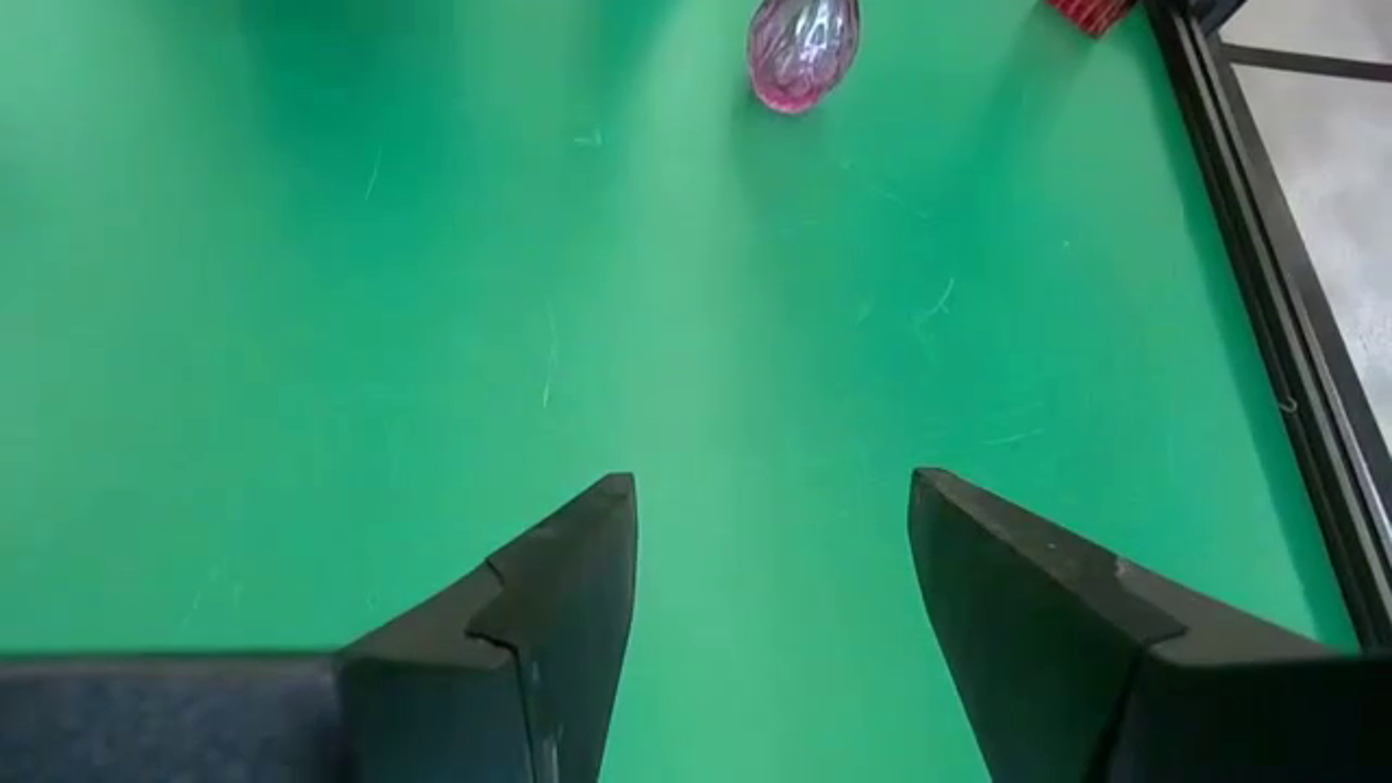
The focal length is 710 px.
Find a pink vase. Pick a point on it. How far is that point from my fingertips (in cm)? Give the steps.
Where the fingertips would meet: at (761, 507), depth ~ 10.9 cm
Pink vase: at (814, 61), depth ~ 38.0 cm
Forward = object depth - fingertip depth = 38.0 - 10.9 = 27.1 cm
Right of the fingertips ~ 5.5 cm
Down from the fingertips ~ -19.3 cm
Straight-line distance = sqrt(forward**2 + right**2 + down**2) = sqrt(27.1**2 + 5.5**2 + (-19.3)**2) = 33.7 cm
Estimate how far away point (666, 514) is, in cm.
32.9
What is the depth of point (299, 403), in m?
0.318
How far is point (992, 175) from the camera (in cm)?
43.6
